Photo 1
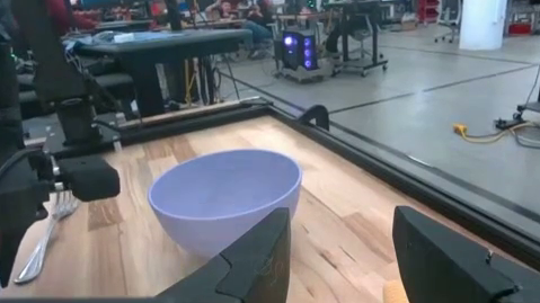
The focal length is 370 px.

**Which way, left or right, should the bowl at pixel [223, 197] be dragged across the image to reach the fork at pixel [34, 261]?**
left

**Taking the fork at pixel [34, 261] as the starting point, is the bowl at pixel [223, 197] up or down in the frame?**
up

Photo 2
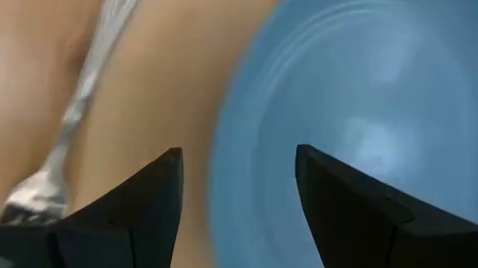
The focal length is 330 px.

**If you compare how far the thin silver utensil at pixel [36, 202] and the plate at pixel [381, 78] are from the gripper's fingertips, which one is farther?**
the plate

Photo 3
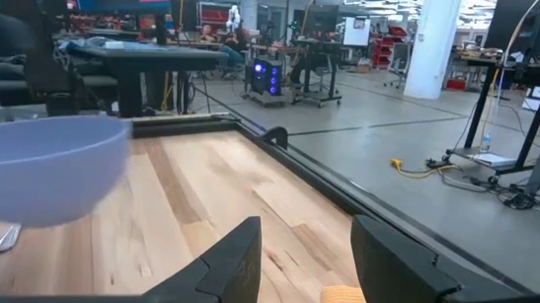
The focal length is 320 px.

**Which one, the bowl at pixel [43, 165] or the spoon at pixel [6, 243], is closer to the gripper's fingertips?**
the bowl

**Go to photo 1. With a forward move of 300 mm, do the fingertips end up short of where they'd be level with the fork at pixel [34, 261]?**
nope

